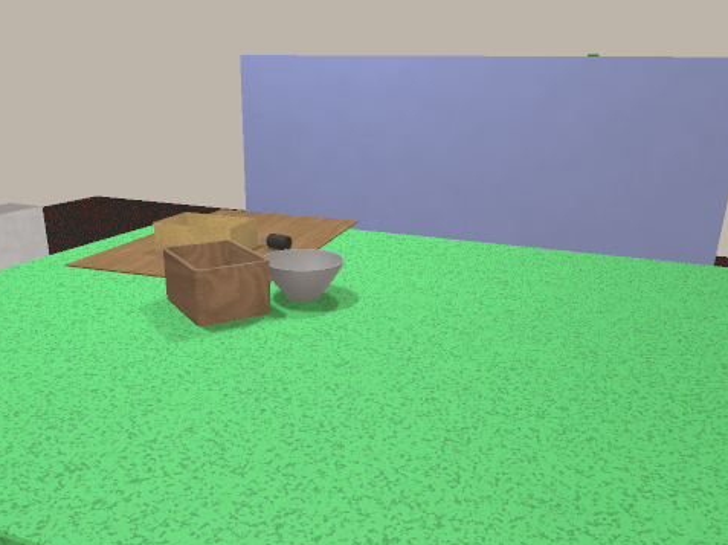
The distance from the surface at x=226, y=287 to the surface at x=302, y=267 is 162 millimetres.
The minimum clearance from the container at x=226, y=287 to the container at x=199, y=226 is 133 millimetres.
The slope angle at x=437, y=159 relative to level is 90°.
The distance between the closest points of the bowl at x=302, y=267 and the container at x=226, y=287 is 8 millimetres.
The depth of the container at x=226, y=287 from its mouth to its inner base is 62 millimetres.
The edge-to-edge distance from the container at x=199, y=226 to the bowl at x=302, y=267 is 154 millimetres.
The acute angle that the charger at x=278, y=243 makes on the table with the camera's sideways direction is 30°.
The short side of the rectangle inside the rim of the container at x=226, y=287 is 85 millimetres.
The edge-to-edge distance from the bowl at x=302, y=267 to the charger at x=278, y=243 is 176 millimetres.
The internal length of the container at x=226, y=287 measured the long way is 116 millimetres.
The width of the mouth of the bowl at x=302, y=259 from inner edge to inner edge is 106 millimetres.
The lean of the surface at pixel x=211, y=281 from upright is 0°.
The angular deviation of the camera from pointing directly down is 73°.
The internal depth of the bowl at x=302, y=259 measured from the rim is 44 millimetres.
